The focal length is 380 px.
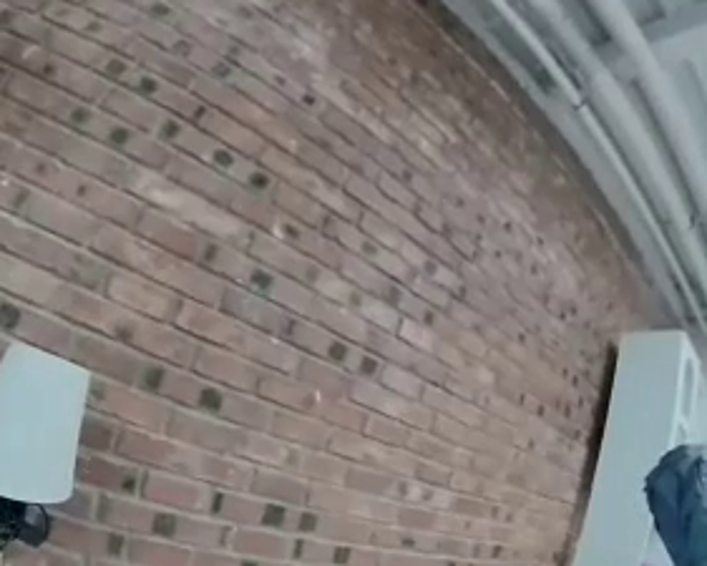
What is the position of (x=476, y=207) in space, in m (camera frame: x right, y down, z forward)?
(0.342, -0.223, 1.074)

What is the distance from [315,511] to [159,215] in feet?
2.08

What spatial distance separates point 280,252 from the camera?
2.500ft

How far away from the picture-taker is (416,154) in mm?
992

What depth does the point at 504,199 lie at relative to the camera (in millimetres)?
1148

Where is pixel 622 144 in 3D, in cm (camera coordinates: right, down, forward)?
(102.1, -60.6, 132.4)

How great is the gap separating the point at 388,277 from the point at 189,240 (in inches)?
16.59

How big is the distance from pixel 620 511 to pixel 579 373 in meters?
0.52

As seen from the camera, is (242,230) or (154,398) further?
(242,230)

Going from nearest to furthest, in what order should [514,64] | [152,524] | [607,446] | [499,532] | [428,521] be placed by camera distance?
[152,524]
[428,521]
[499,532]
[607,446]
[514,64]

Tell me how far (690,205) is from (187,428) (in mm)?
2047

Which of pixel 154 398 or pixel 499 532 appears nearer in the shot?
pixel 154 398

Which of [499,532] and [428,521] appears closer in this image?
[428,521]

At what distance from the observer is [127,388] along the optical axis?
0.58m

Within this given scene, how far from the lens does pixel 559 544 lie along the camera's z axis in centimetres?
103.1

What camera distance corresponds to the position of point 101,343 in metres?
0.58

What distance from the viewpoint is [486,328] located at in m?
1.01

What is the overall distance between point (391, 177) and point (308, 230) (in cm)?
26.7

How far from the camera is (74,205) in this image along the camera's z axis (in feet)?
1.97

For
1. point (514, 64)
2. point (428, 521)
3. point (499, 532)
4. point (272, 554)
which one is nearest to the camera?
point (272, 554)

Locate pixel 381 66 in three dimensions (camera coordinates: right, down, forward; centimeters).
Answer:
(6.1, -57.1, 99.6)

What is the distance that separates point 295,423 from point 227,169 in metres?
0.50

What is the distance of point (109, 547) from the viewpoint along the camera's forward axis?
489mm
